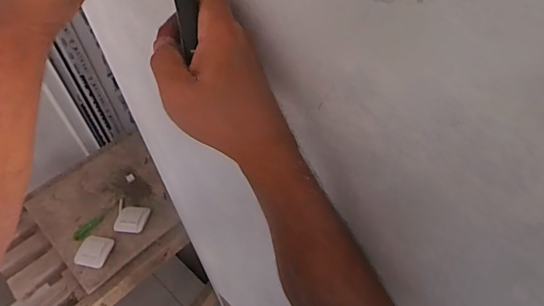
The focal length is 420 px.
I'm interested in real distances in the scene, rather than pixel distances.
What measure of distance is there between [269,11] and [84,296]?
0.966 metres

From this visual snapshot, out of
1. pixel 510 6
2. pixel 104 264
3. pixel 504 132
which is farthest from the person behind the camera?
pixel 104 264

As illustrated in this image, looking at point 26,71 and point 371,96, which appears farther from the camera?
point 26,71

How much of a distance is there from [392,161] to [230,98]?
0.388 feet

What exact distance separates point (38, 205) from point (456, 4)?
129.5cm

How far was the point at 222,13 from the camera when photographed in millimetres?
273

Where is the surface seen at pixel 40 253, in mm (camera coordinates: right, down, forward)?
(-618, 267, 1117)

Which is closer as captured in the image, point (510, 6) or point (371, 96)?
point (510, 6)

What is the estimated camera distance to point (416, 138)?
256 mm

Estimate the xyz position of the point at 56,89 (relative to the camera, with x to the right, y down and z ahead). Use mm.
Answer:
(-669, -195, 1298)

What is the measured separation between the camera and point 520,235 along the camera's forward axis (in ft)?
0.816

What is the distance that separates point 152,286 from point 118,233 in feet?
2.093

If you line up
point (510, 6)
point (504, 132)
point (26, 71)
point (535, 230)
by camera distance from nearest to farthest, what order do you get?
point (510, 6)
point (504, 132)
point (535, 230)
point (26, 71)

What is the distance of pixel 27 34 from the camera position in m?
0.289

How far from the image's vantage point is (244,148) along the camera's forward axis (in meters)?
0.290

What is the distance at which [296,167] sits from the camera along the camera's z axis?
30.1 centimetres

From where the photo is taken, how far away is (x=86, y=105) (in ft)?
4.470

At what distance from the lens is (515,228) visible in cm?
24.7

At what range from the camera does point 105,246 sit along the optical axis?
3.530 ft

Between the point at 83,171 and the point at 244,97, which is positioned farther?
the point at 83,171

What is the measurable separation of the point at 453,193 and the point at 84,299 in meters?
0.990

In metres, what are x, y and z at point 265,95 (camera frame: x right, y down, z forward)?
(-0.005, -0.039, 0.289)

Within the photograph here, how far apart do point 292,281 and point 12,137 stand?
0.248 metres
